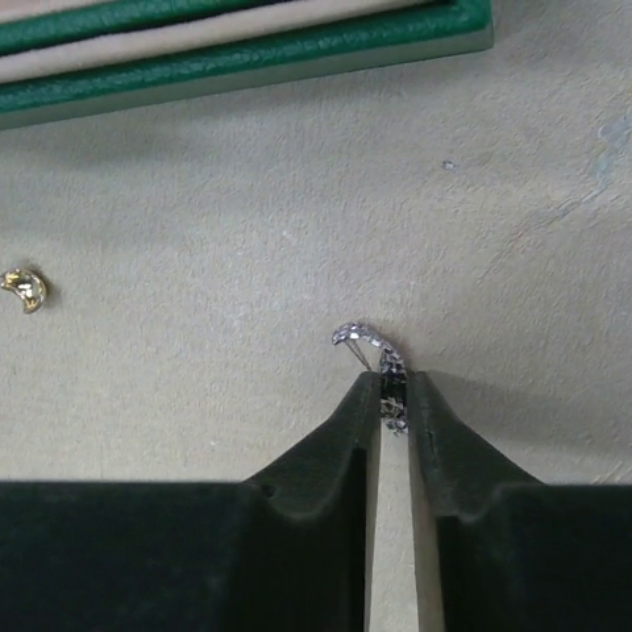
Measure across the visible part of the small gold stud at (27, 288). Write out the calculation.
True size ≈ 1.2 cm
Edges: (11, 270), (42, 304)
Size in pixels = √((42 - 11)² + (304 - 270)²) = 46 px
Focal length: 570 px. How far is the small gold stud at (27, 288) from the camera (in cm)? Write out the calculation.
Depth = focal length × true size / size in pixels = 570 × 1.2 / 46 = 14.9 cm
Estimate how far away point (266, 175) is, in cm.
13.7
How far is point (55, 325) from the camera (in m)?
0.163
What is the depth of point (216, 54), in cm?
7.2
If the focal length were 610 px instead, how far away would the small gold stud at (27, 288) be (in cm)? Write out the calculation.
Depth = focal length × true size / size in pixels = 610 × 1.2 / 46 = 15.9 cm
